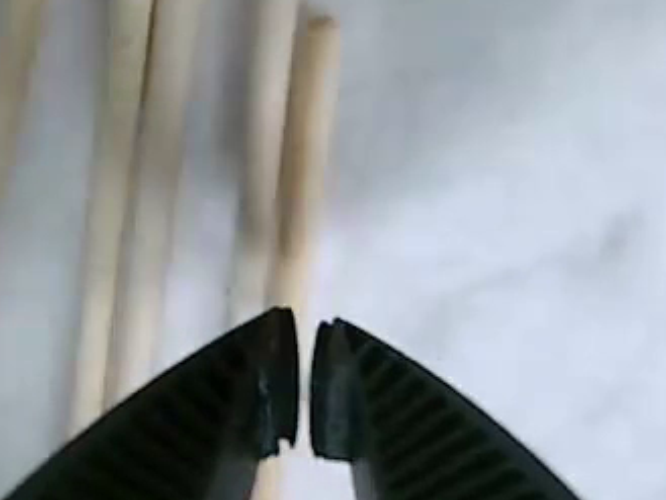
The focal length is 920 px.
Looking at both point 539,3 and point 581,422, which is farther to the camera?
point 581,422

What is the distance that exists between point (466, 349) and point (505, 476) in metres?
0.057

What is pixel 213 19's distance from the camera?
0.129 m

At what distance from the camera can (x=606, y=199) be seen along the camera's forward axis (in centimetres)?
14.5

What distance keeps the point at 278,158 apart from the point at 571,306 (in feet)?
0.181

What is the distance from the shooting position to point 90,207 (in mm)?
141

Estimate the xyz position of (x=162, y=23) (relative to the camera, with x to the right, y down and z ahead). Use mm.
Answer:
(-24, -32, 129)

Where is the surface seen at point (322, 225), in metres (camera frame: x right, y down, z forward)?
(-0.002, -0.004, 0.145)

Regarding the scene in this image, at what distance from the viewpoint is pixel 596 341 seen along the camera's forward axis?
0.157m

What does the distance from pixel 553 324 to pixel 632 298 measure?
0.53 inches

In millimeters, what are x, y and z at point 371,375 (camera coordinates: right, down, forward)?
(5, 16, 119)

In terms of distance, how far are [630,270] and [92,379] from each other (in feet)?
0.298

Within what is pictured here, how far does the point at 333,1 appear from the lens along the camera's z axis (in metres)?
0.129

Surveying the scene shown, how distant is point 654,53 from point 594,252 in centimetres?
3.3

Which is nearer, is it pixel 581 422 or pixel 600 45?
pixel 600 45

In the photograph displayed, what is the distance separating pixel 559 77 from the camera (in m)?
0.135

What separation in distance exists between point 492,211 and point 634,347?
0.037m

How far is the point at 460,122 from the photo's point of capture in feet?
0.452

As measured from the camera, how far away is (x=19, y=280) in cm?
14.6

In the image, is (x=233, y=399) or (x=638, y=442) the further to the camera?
(x=638, y=442)

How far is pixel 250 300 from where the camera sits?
15.0 centimetres
